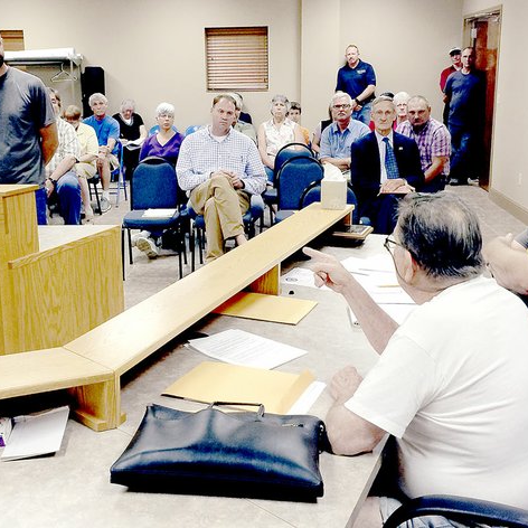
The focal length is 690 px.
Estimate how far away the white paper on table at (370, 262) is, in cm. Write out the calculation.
Edge pixels: (341, 262), (392, 262)
Actual size ≈ 22.6 cm
Size in pixels = 392 - 341 = 51 px
Depth = focal length * actual size / size in pixels = 690 * 22.6 / 51 = 305.8 cm
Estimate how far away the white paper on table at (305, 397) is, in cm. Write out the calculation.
Edge pixels: (323, 382), (295, 414)
Actual size ≈ 10.8 cm
Size in pixels = sqrt((323 - 295)^2 + (414 - 382)^2) = 43 px
Depth = focal length * actual size / size in pixels = 690 * 10.8 / 43 = 173.3 cm
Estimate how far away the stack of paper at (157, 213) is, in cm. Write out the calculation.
Edge pixels: (143, 213), (176, 213)
Actual size ≈ 24.9 cm
Size in pixels = 176 - 143 = 33 px
Depth = focal length * actual size / size in pixels = 690 * 24.9 / 33 = 520.6 cm
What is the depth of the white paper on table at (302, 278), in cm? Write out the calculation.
Edge pixels: (281, 279), (324, 285)
Actual size ≈ 18.3 cm
Size in pixels = sqrt((324 - 281)^2 + (285 - 279)^2) = 43 px
Depth = focal length * actual size / size in pixels = 690 * 18.3 / 43 = 293.7 cm
